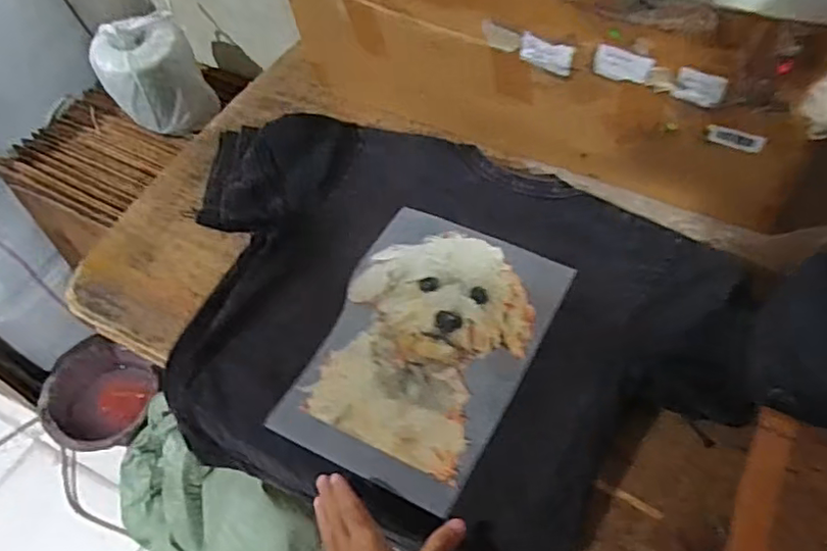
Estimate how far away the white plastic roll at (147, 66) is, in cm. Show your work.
Edges: (121, 20), (182, 136)
Real size: about 24.4 cm
Size in pixels = sqrt((182 - 121)^2 + (136 - 20)^2) = 131 px
Focal length: about 600 px
Distance = focal length * real size / size in pixels = 600 * 24.4 / 131 = 111.8 cm
